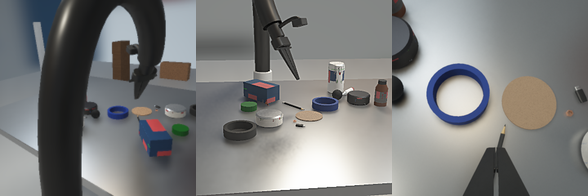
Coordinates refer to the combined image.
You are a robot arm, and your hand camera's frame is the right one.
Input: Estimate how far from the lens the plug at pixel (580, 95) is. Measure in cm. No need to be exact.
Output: It's roughly 30 cm from the lens.
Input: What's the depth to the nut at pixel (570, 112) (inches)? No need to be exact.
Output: It's about 12 in away.
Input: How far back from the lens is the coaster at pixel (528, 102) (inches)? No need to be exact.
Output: Depth: 12 in.
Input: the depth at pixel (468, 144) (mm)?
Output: It's 273 mm away.
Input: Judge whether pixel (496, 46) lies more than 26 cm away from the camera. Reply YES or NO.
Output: YES
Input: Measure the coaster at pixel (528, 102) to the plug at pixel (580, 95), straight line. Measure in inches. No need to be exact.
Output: Around 4 in, point to point.
